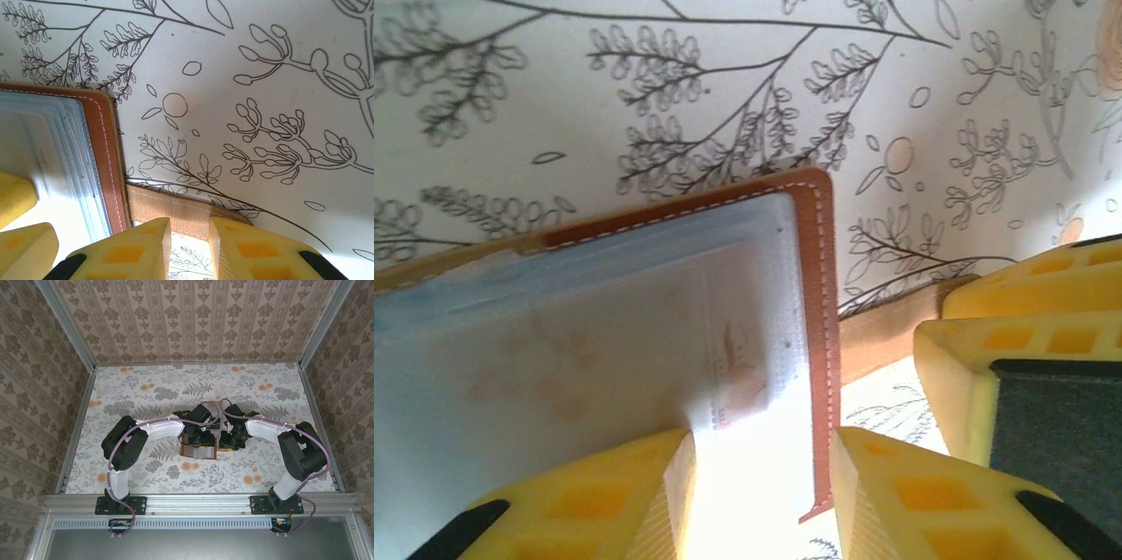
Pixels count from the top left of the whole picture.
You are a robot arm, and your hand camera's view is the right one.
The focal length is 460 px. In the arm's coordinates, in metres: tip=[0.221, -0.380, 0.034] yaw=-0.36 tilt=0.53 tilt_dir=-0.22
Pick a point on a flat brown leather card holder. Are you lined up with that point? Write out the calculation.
Flat brown leather card holder: pixel (816, 292)
Spot straight below the gripper: (737, 418)
Offset right in the image ≈ 0.023 m
Offset up in the image ≈ 0.026 m
Image right, in the arm's axes = (cos(yaw), sin(yaw)) = (cos(-0.36), sin(-0.36)) = (0.936, -0.352)
Image up, in the arm's axes = (-sin(yaw), cos(yaw)) = (0.352, 0.936)
Move = offset right × image right + offset up × image up = 0.023 × (0.936, -0.352) + 0.026 × (0.352, 0.936) = (0.031, 0.016) m
Target = tip + move = (0.221, -0.380) + (0.031, 0.016) = (0.252, -0.364) m
Length of the move = √(0.031² + 0.016²) = 0.035 m
Lined up (within 0.02 m)? 0.035 ≥ 0.02, so no
